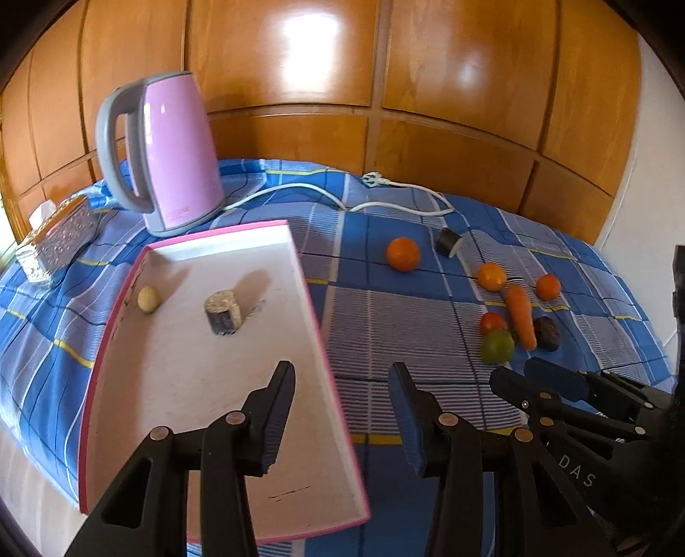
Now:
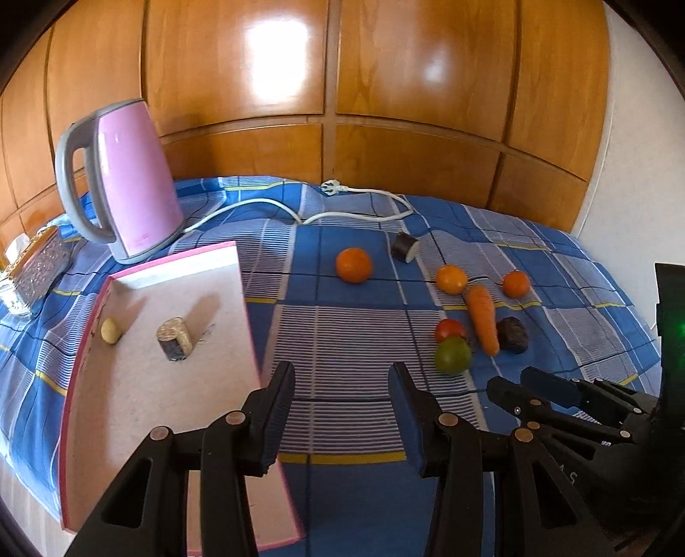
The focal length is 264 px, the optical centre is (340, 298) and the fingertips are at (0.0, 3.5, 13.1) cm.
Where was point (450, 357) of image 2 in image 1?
[495, 347]
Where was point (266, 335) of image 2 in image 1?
[321, 315]
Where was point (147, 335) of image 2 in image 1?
[190, 306]
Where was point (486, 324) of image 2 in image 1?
[525, 320]
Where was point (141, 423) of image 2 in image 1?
[180, 399]
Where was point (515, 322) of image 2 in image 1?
[549, 321]
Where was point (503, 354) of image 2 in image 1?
[538, 350]
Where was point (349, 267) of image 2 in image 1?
[400, 255]
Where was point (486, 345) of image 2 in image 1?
[524, 340]
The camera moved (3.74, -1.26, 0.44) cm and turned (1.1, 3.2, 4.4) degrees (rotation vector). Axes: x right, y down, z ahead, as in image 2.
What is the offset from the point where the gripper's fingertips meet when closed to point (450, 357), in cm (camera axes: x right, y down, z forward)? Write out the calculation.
In image 1: (495, 347)
Lens distortion: too large to triangulate
Estimated depth ≈ 20.1 cm
Right of the camera ≈ 9.1 cm
Down from the camera ≈ 4.8 cm
Offset = (right, down, depth) - fingertips = (9.1, 4.8, 20.1) - (0.0, 3.5, 13.1) = (9.1, 1.3, 7.0) cm
Between the fingers? no
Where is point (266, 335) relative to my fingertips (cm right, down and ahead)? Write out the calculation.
In image 1: (321, 315)
Lens distortion: small
Without the rotation = (321, 315) rotated by (-1.1, -3.2, -4.4) degrees = (308, 322)
Disparity in x = 308 - 266 = 42 px
Pixels from centre = 308 - 340 = -32 px
Depth = (focal length * move right - pixels from centre * move ahead) / disparity = (264 * 3.74 - (-32) * 0.44) / 42 = (987.36 - (-14.08)) / 42 = 1001.44 / 42 = 23.8 cm
Right of the camera ≈ -6.9 cm
Down from the camera ≈ 3.5 cm
Offset = (right, down, depth) - fingertips = (-6.9, 3.5, 23.8) - (0.0, 3.5, 13.1) = (-6.9, 0.0, 10.7) cm
Between the fingers? no
